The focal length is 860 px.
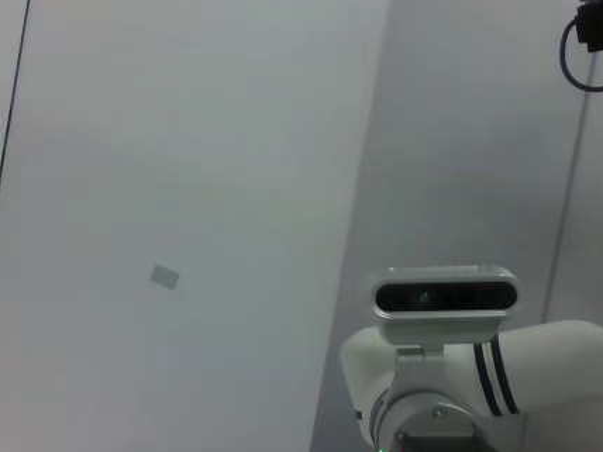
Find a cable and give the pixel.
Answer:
(595, 89)

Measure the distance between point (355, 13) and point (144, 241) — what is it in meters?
0.335

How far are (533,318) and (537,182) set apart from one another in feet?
0.724

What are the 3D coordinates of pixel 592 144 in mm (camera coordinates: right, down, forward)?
(461, -130, 1421)

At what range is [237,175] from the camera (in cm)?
92.6

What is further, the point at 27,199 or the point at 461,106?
the point at 461,106

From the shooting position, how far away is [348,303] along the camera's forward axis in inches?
55.85

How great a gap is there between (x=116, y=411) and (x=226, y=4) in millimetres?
453

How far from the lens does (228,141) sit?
92.1 centimetres

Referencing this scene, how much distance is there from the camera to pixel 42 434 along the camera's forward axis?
90.1 cm

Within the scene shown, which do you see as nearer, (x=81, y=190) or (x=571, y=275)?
(x=81, y=190)

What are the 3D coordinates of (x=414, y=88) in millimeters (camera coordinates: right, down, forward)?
(183, -225, 1420)

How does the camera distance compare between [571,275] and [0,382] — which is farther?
[571,275]

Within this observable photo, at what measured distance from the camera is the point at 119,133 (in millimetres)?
899

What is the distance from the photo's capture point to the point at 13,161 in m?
0.876

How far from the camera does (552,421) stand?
145.1 cm

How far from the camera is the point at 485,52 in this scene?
142.2 cm

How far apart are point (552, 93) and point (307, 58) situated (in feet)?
2.068
